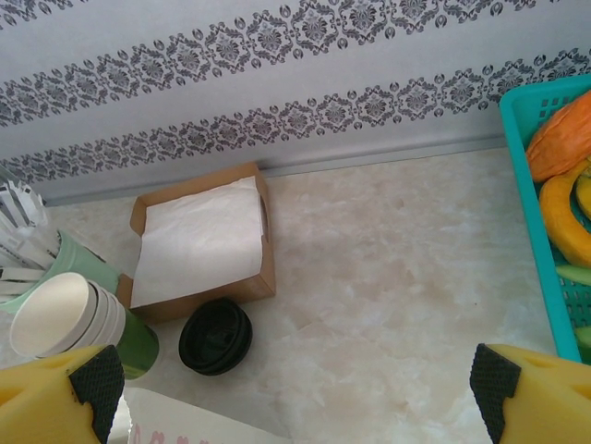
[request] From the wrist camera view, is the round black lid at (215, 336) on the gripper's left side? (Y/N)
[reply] Y
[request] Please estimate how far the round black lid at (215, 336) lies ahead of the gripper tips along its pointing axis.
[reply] 27.7 centimeters
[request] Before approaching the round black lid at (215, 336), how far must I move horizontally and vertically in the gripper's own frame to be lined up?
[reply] 9.9 centimeters to the left, 24.6 centimeters down
